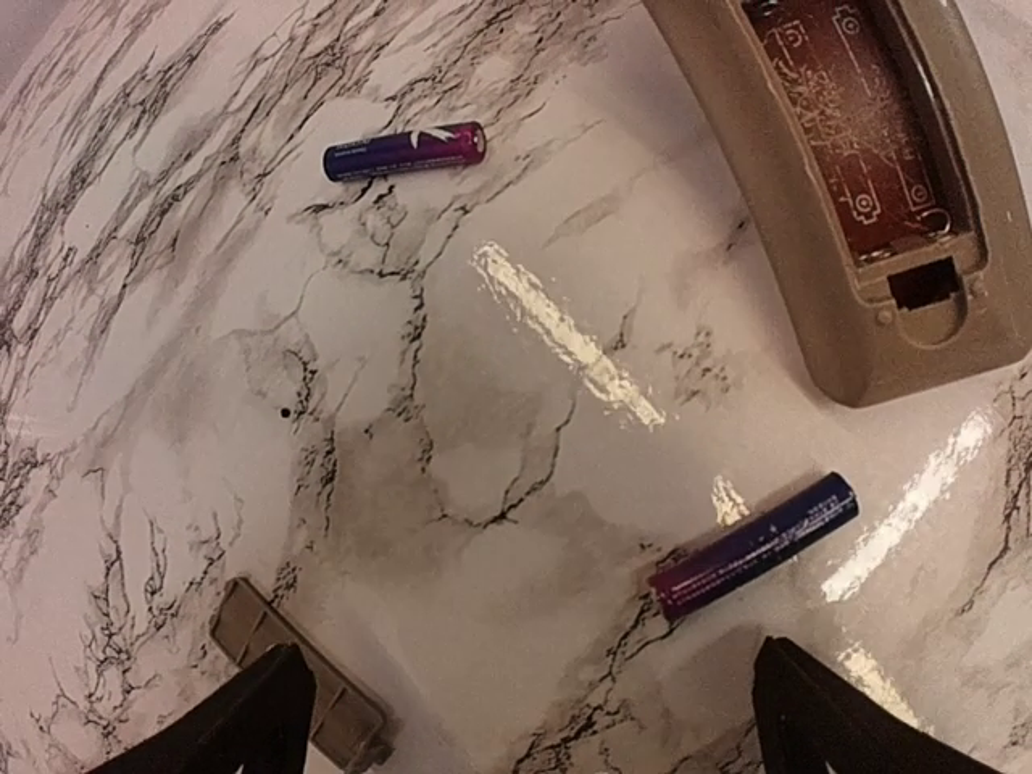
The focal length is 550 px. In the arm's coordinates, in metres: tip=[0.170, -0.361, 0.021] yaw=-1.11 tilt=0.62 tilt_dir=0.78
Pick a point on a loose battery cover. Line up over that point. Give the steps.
Loose battery cover: at (342, 711)
Where the gripper would land: (546, 659)
Offset right in the image ≈ -0.051 m
Offset up in the image ≈ -0.020 m
Image right, in the arm's axes = (cos(yaw), sin(yaw)) = (cos(-1.11), sin(-1.11)) = (0.445, -0.896)
Image up, in the arm's axes = (-sin(yaw), cos(yaw)) = (0.896, 0.445)
Move = offset right · image right + offset up · image up = -0.051 · (0.445, -0.896) + (-0.020) · (0.896, 0.445) = (-0.041, 0.037) m
New position = tip + move = (0.170, -0.361) + (-0.041, 0.037) = (0.129, -0.324) m
Distance to move = √((-0.041)² + 0.037²) = 0.055 m
Lined up to begin with (within 0.02 m)? 0.055 ≥ 0.02, so no
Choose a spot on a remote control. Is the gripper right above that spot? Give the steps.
Remote control: at (853, 178)
Where the gripper would land: (546, 659)
Offset right in the image ≈ 0.061 m
Offset up in the image ≈ 0.085 m
Image right, in the arm's axes = (cos(yaw), sin(yaw)) = (cos(-1.11), sin(-1.11)) = (0.445, -0.896)
Image up, in the arm's axes = (-sin(yaw), cos(yaw)) = (0.896, 0.445)
Move = offset right · image right + offset up · image up = 0.061 · (0.445, -0.896) + 0.085 · (0.896, 0.445) = (0.103, -0.017) m
New position = tip + move = (0.170, -0.361) + (0.103, -0.017) = (0.273, -0.378) m
Distance to move = √(0.103² + (-0.017)²) = 0.104 m
Lined up (within 0.02 m)? 0.104 ≥ 0.02, so no
